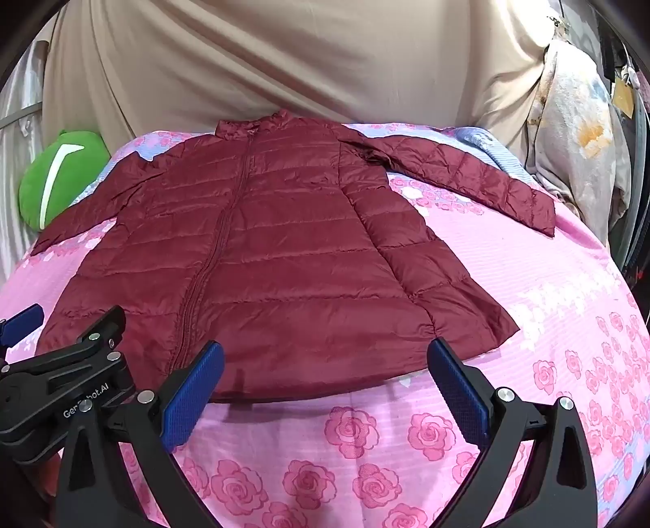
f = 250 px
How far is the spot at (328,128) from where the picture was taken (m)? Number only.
0.624

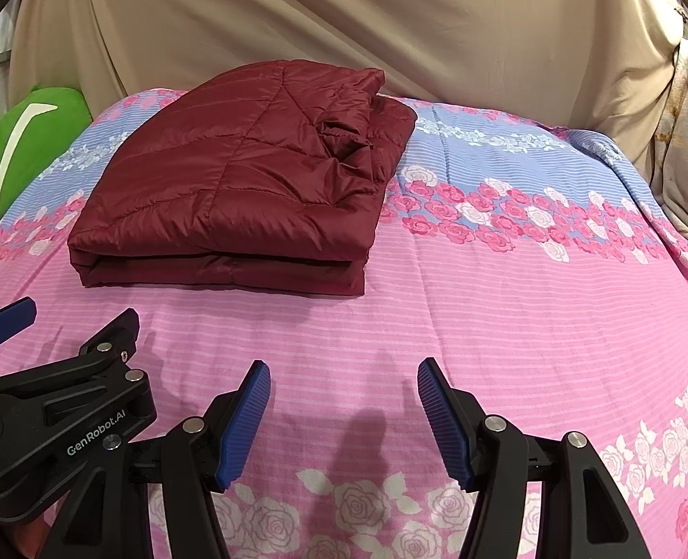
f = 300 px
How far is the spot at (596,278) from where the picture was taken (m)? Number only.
0.213

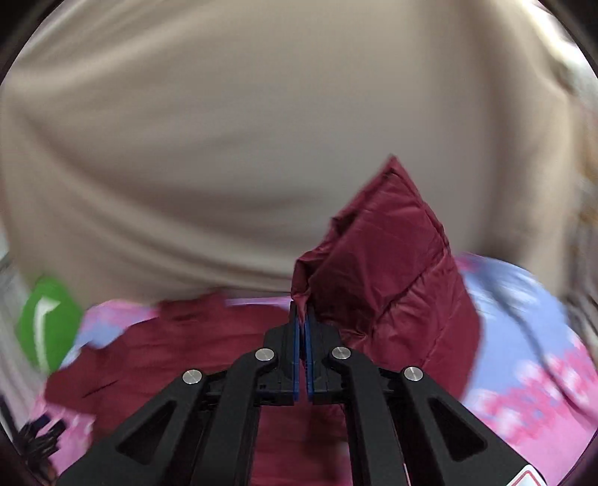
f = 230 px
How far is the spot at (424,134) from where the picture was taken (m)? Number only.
0.307

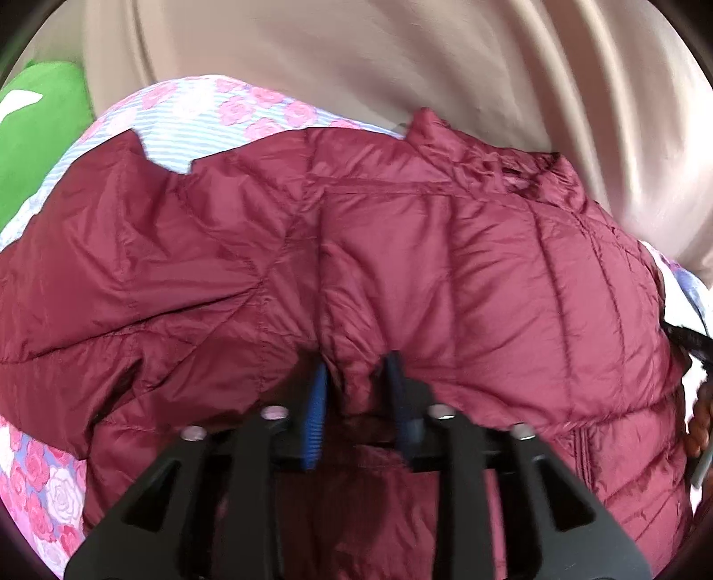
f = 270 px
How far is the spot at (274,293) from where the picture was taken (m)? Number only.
0.130

